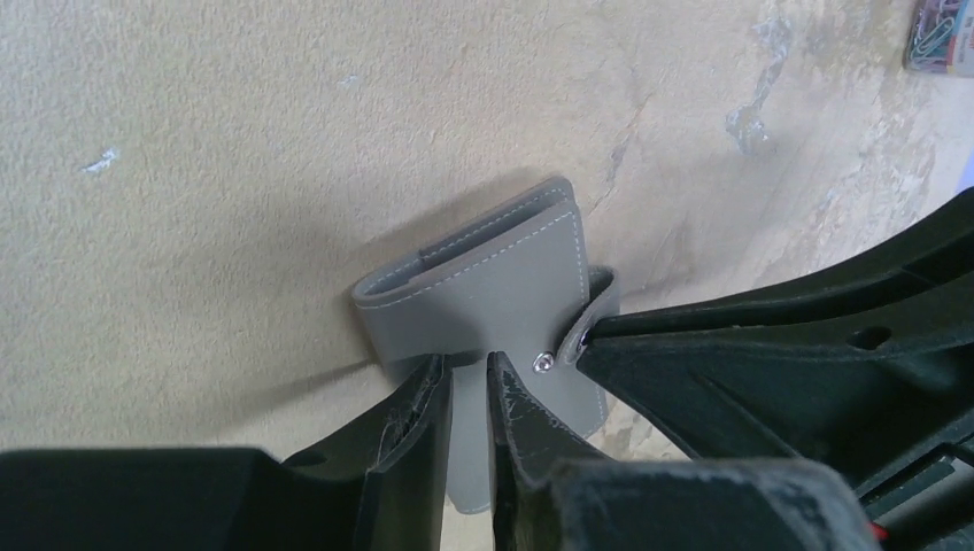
- Ignoring left-right and up-down, how far ahead of the fingers along the approach axis is the wallet?
- 1.5 cm.
- In which direction and by how much should the end effector translate sideways to align with the wallet?
- Right by 0.9 cm.
